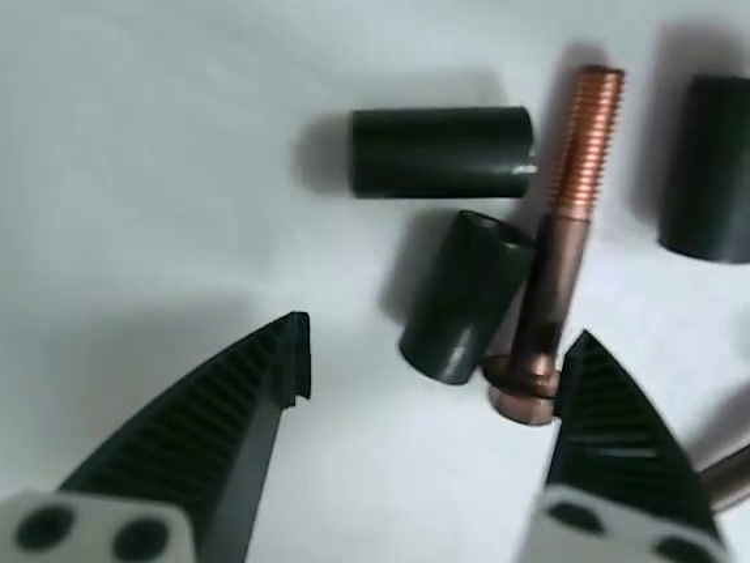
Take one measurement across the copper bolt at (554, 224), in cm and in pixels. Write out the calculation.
True span ~ 7.4 cm
Edges: (513, 418), (588, 65)
Span in pixels = sqrt((588 - 513)**2 + (418 - 65)**2) = 361 px
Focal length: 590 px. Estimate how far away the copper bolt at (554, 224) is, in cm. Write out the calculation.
Distance = focal length * true span / span in pixels = 590 * 7.4 / 361 = 12.1 cm
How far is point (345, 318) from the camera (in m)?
0.130
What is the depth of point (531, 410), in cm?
12.7
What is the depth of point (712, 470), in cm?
13.4
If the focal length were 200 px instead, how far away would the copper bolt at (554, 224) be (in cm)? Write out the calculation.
Distance = focal length * true span / span in pixels = 200 * 7.4 / 361 = 4.1 cm
